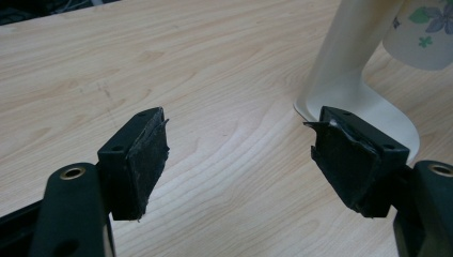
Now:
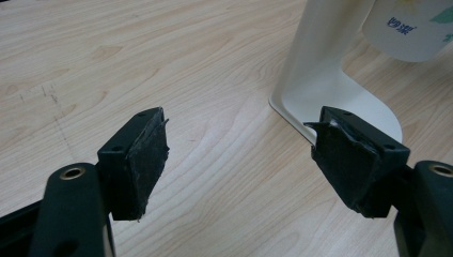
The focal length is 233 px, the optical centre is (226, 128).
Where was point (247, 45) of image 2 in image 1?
[274, 55]
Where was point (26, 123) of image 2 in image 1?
[84, 112]
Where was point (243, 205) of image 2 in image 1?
[268, 192]
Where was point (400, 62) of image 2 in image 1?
[420, 76]
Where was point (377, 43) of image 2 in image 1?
[396, 54]
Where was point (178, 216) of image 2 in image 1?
[212, 198]
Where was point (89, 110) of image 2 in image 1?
[136, 104]
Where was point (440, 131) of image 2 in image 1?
out of view
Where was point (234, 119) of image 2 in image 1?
[262, 119]
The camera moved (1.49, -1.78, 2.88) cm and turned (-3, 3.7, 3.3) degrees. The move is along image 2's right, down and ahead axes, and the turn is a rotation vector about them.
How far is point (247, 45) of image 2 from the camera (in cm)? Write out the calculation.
Same point in image 1: (274, 55)
Lens distortion: small
With the camera's turn undone = (274, 55) rotated by (3, -3.7, -3.3) degrees = (255, 40)
Parallax in x = 255 − 247 = 8 px, too small to triangulate
Depth ≈ 31.6 cm
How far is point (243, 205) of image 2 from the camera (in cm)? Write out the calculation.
Same point in image 1: (268, 192)
Lens distortion: small
With the camera's turn undone = (268, 192) rotated by (3, -3.7, -3.3) degrees = (255, 176)
Parallax in y = 176 − 205 = -29 px
Pixels from centre = 176 − 128 = 48 px
Depth = (focal length × move down − pixels from centre × move ahead) ÷ parallax = (233 × (-1.78) − 48 × 2.88) ÷ (-29) = (-414.74 − 138.24) ÷ (-29) = -552.98 ÷ (-29) = 19.1 cm
